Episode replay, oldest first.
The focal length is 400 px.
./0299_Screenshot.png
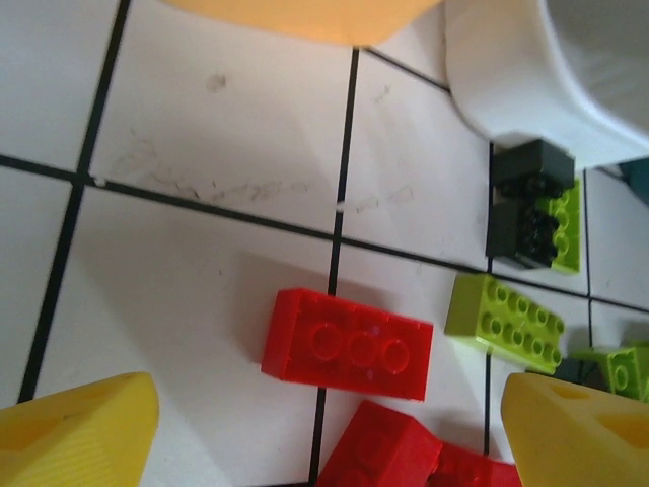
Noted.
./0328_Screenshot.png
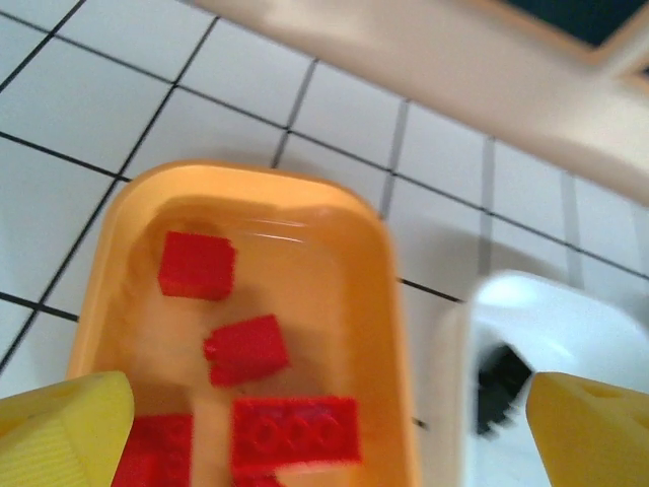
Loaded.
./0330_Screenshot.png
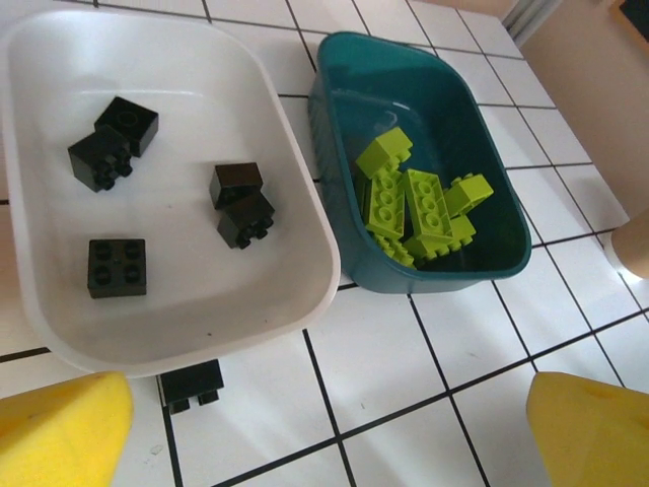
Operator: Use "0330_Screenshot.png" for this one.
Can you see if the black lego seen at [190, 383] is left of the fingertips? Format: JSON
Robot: {"answer": true}
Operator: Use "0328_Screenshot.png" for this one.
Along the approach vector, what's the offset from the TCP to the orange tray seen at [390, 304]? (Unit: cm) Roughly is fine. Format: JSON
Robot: {"answer_cm": 13}
